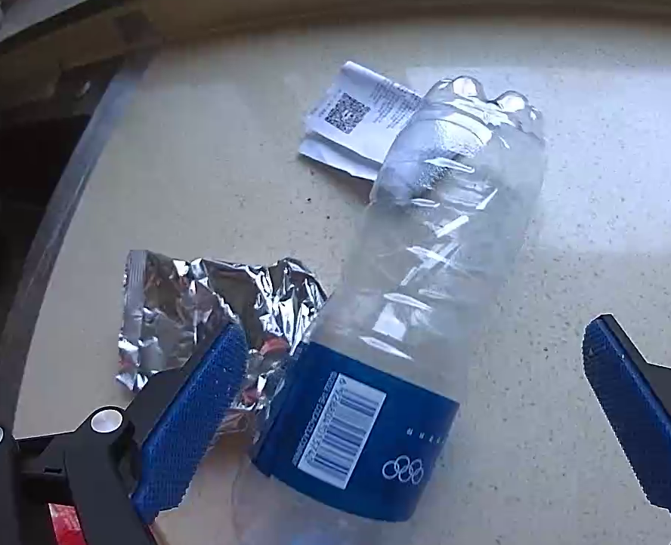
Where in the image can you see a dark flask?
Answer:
This photo doesn't show any dark flask.
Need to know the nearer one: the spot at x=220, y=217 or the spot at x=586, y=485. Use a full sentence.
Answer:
In the depth comparison of the spot at x=220, y=217 and the spot at x=586, y=485, the closer one is the spot at x=586, y=485.
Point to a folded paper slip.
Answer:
x=360, y=124
